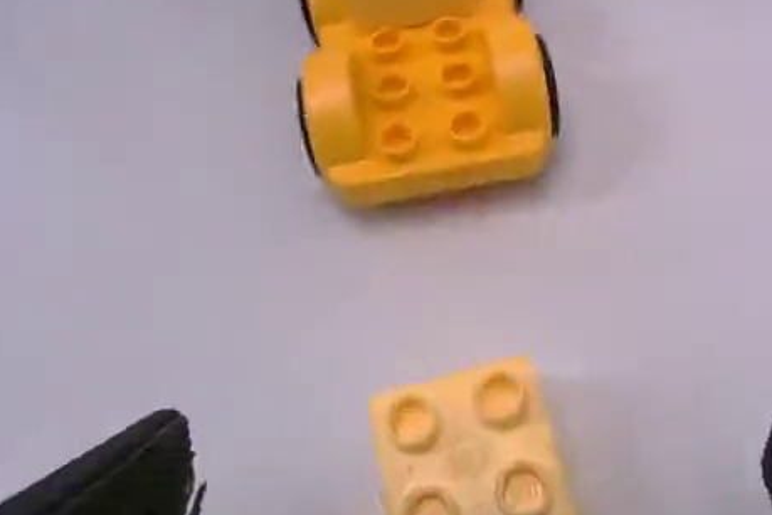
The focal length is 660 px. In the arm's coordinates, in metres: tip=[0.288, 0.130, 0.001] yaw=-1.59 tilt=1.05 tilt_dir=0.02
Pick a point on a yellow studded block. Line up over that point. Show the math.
Yellow studded block: at (481, 514)
Going straight down, the gripper lands at: (490, 475)
Error right in the image ≈ -0.002 m
Error up in the image ≈ -0.006 m
Image right, in the arm's axes = (cos(yaw), sin(yaw)) = (cos(-1.59), sin(-1.59)) = (-0.019, -1.000)
Image up, in the arm's axes = (-sin(yaw), cos(yaw)) = (1.000, -0.019)
Move = error right · image right + error up · image up = -0.002 · (-0.019, -1.000) + (-0.006) · (1.000, -0.019) = (-0.006, 0.002) m
Target = tip + move = (0.288, 0.130) + (-0.006, 0.002) = (0.282, 0.132) m
Distance to move = √((-0.006)² + 0.002²) = 0.006 m
Lined up before moving (within 0.02 m)? 0.006 < 0.02, so yes
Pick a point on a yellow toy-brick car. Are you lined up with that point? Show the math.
Yellow toy-brick car: at (426, 86)
Going straight down, the gripper lands at: (490, 475)
Error right in the image ≈ -0.015 m
Error up in the image ≈ 0.091 m
Image right, in the arm's axes = (cos(yaw), sin(yaw)) = (cos(-1.59), sin(-1.59)) = (-0.019, -1.000)
Image up, in the arm's axes = (-sin(yaw), cos(yaw)) = (1.000, -0.019)
Move = error right · image right + error up · image up = -0.015 · (-0.019, -1.000) + 0.091 · (1.000, -0.019) = (0.091, 0.013) m
Target = tip + move = (0.288, 0.130) + (0.091, 0.013) = (0.379, 0.143) m
Distance to move = √(0.091² + 0.013²) = 0.092 m
Lined up (within 0.02 m)? 0.092 ≥ 0.02, so no
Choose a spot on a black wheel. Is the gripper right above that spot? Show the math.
Black wheel: at (549, 68)
Going straight down, the gripper lands at: (490, 475)
Error right in the image ≈ 0.015 m
Error up in the image ≈ 0.094 m
Image right, in the arm's axes = (cos(yaw), sin(yaw)) = (cos(-1.59), sin(-1.59)) = (-0.019, -1.000)
Image up, in the arm's axes = (-sin(yaw), cos(yaw)) = (1.000, -0.019)
Move = error right · image right + error up · image up = 0.015 · (-0.019, -1.000) + 0.094 · (1.000, -0.019) = (0.094, -0.017) m
Target = tip + move = (0.288, 0.130) + (0.094, -0.017) = (0.382, 0.113) m
Distance to move = √(0.094² + (-0.017)²) = 0.096 m
Lined up (within 0.02 m)? 0.096 ≥ 0.02, so no
